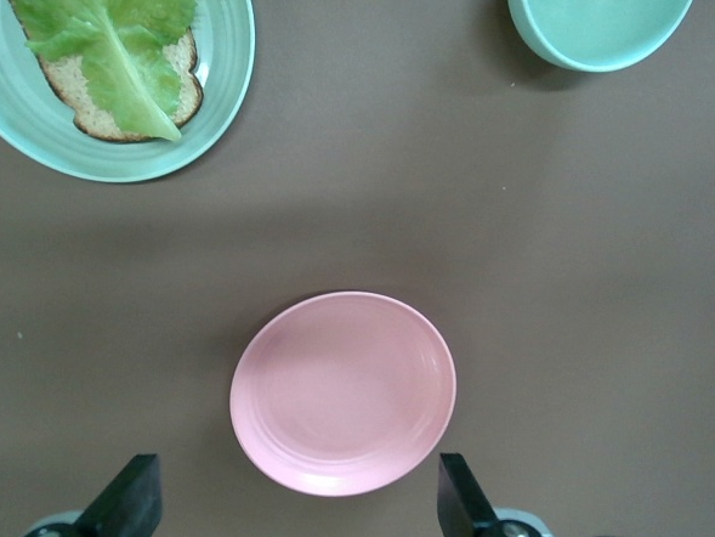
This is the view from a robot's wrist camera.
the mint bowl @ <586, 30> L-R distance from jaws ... right by 20.7 cm
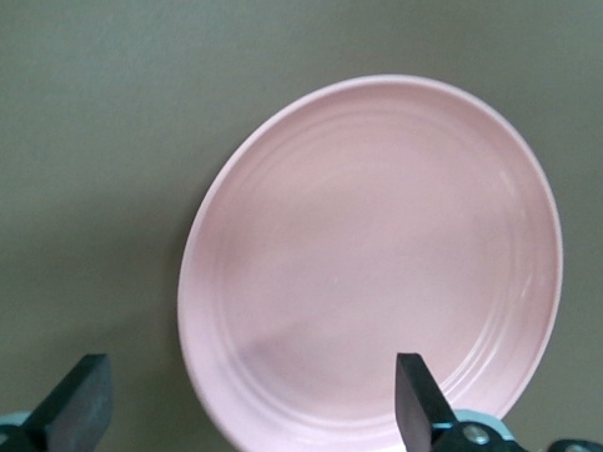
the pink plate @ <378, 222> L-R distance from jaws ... right by 5.8 cm
